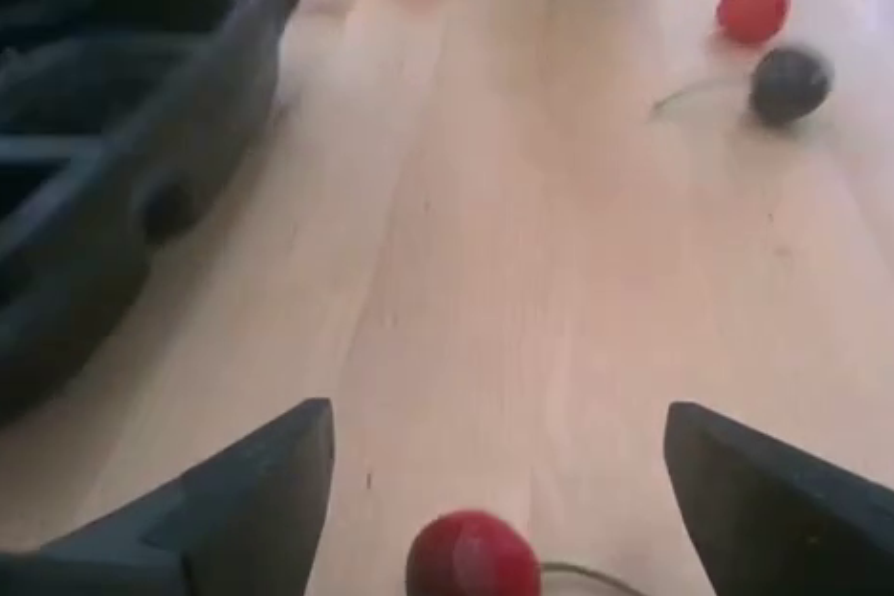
sideways move needed to align with the black tray at (x=44, y=123) in inches? left: 6.1
The black tray at (x=44, y=123): still ahead of the fingertips after they advance 8 in in the direction they face? No.
What horizontal-and-vertical displacement aligns the gripper with the red berry at (x=472, y=566) in inches? left: 0.2, down: 0.5
In the wrist-mounted camera's picture, how far above or below the tool's aim does the black tray at (x=44, y=123) appear in inches? up: 2.1
